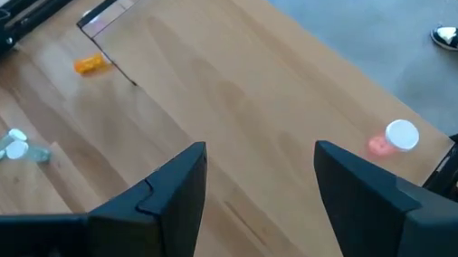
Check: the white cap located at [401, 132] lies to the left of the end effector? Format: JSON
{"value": false}
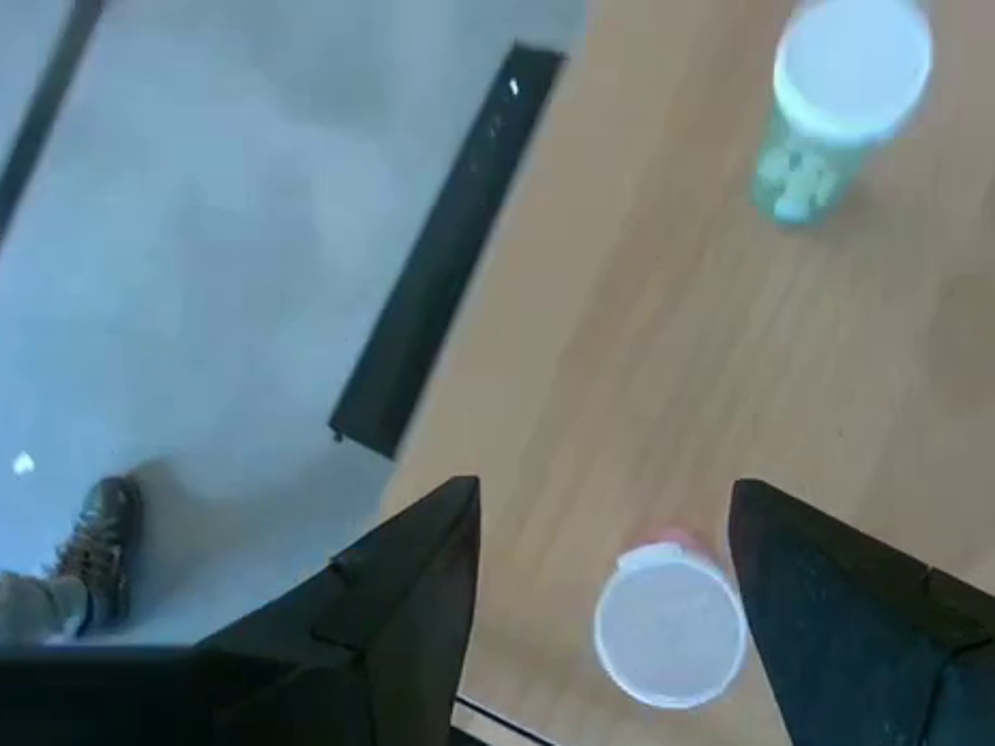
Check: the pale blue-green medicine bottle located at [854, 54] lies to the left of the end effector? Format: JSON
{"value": false}
